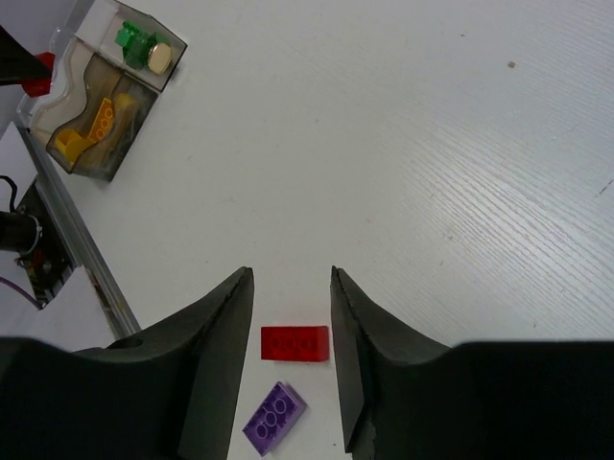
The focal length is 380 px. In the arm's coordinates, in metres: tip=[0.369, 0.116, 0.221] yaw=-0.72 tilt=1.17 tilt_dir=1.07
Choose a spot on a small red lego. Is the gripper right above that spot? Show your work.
Small red lego: at (284, 342)
Spot straight below the gripper: (409, 303)
Offset right in the picture ≈ -0.116 m
Offset up in the picture ≈ -0.035 m
Picture right, in the arm's axes = (cos(yaw), sin(yaw)) = (cos(-0.72), sin(-0.72)) = (0.752, -0.659)
Picture up, in the arm's axes = (-sin(yaw), cos(yaw)) = (0.659, 0.752)
Move = offset right * picture right + offset up * picture up = -0.116 * (0.752, -0.659) + (-0.035) * (0.659, 0.752) = (-0.110, 0.050) m
Goal = tip + move = (0.369, 0.116) + (-0.110, 0.050) = (0.259, 0.166) m
Distance to move = sqrt((-0.110)^2 + 0.050^2) = 0.121 m
Lined up (within 0.02 m)? 0.121 >= 0.02, so no
